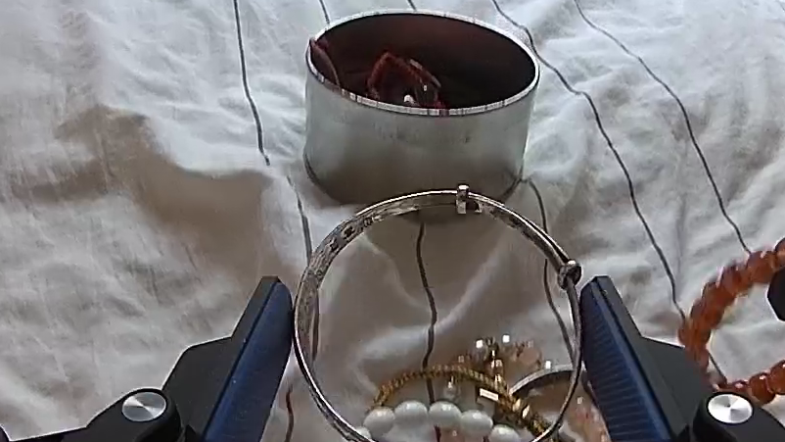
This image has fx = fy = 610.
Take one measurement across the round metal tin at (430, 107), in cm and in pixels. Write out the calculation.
True size ≈ 8.7 cm
Opposite edges: (306, 106), (532, 109)
Size in pixels = √((532 - 306)² + (109 - 106)²) = 226 px
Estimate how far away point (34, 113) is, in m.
0.22
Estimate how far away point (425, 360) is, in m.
0.18
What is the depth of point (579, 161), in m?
0.25
